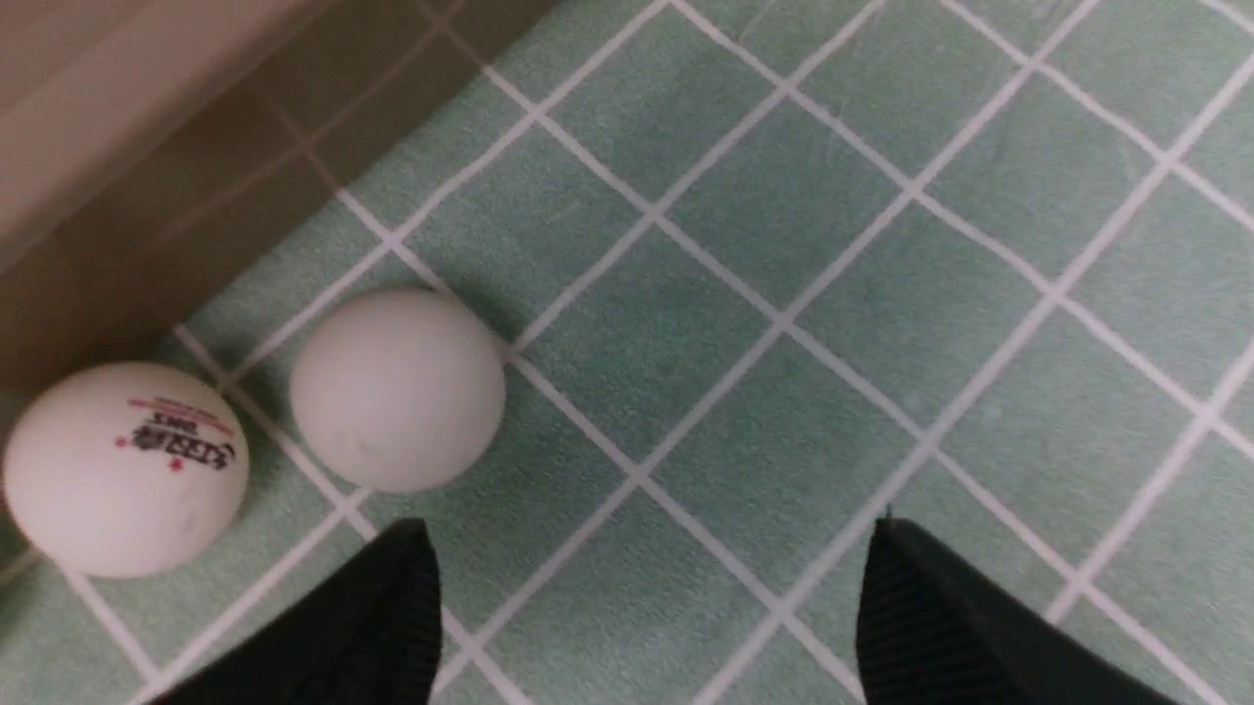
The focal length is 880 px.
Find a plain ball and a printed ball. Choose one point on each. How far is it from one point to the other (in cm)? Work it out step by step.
Plain ball: at (397, 391), depth ≈ 16.2 cm
Printed ball: at (125, 469), depth ≈ 14.9 cm
Offset across the image ≈ 4.4 cm
Depth offset = 16.2 - 14.9 = 1.3 cm
Straight-line distance = √(offset across the image² + depth offset²) = √(4.4² + 1.3²) = 4.6 cm
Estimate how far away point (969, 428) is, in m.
0.195
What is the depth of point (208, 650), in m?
0.177
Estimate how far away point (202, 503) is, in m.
0.156
